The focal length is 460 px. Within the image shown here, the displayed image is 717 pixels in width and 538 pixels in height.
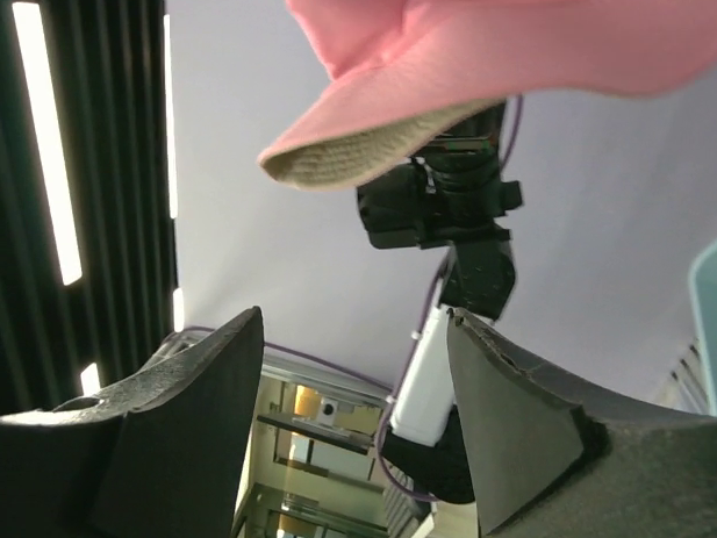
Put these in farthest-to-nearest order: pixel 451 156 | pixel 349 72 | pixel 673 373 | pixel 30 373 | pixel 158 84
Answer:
1. pixel 158 84
2. pixel 30 373
3. pixel 673 373
4. pixel 451 156
5. pixel 349 72

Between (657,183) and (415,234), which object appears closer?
(415,234)

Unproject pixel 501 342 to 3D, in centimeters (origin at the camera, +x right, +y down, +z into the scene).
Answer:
(3.4, 1.8, 10.8)

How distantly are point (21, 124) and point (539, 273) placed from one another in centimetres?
191.4

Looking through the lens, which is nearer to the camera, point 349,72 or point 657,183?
point 349,72

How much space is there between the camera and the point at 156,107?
2426 millimetres

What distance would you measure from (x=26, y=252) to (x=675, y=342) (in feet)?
7.161

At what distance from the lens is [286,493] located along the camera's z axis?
4293 millimetres

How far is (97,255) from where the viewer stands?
2.263m

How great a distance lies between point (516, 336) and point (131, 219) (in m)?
2.274

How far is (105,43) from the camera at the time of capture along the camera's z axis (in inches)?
78.43

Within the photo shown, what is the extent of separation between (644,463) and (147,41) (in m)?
2.708

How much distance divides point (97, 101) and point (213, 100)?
1.700 meters

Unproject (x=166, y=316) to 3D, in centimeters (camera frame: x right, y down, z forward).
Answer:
(-129.2, 32.1, 305.3)

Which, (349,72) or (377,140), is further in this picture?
(349,72)

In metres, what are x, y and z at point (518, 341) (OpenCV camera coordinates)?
(0.285, 0.128, 0.805)

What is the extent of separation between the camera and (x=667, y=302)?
2.351 ft

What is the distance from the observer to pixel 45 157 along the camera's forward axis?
6.014 ft

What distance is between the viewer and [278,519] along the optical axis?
4.248m

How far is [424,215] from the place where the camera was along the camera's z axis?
381mm

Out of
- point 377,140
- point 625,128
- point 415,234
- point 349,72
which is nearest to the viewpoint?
point 377,140

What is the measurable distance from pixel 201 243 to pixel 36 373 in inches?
71.03

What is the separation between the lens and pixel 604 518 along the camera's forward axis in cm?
5.9
